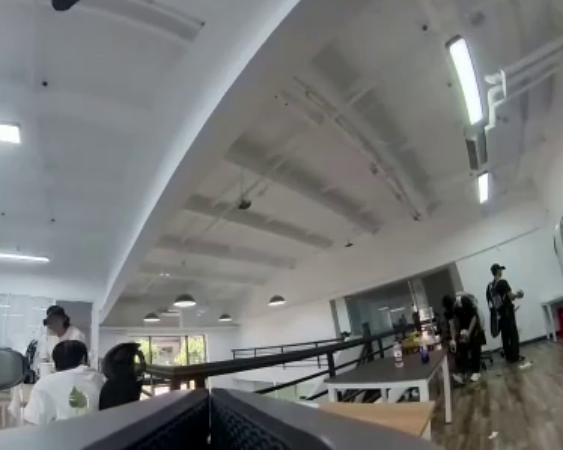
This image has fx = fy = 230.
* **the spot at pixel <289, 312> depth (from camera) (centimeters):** 680.3
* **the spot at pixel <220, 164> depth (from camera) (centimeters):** 343.2
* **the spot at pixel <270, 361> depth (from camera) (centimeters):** 144.7
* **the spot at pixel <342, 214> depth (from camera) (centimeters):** 514.6
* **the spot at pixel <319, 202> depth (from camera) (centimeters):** 458.5
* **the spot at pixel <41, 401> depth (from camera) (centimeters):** 39.1
